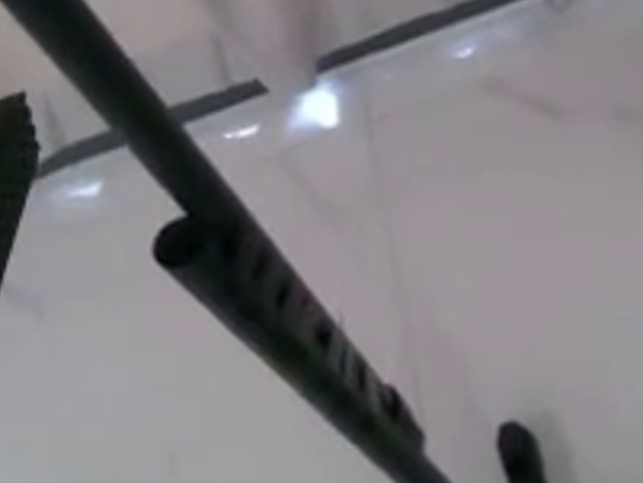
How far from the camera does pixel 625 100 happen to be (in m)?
1.239

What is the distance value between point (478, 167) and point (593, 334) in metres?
0.268

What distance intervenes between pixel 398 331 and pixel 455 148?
251 millimetres

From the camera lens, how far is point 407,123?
135.2cm

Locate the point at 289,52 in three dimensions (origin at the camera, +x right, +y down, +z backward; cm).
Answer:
(-4.1, -25.7, -138.6)

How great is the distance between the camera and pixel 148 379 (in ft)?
4.326

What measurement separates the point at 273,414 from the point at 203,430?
0.301ft

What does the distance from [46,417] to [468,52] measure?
2.372 ft

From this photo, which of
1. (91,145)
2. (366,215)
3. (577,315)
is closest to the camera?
(577,315)

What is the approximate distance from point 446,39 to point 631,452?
614 millimetres

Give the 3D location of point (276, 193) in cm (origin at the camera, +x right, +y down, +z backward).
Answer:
(-5.7, -6.7, -138.2)

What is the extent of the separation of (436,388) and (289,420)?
0.582 ft

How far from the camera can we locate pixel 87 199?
1505 mm

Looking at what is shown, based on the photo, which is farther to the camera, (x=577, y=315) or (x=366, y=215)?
(x=366, y=215)

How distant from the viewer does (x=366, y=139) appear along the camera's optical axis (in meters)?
1.369

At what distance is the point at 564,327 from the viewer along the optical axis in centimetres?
113.1

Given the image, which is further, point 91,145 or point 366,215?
point 91,145

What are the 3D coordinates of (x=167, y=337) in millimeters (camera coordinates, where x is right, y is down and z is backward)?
(-192, 118, -1336)

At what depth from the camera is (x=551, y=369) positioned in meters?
1.112

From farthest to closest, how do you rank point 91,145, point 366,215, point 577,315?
point 91,145 → point 366,215 → point 577,315

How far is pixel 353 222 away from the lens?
1.310 meters

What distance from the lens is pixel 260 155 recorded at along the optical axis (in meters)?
1.428
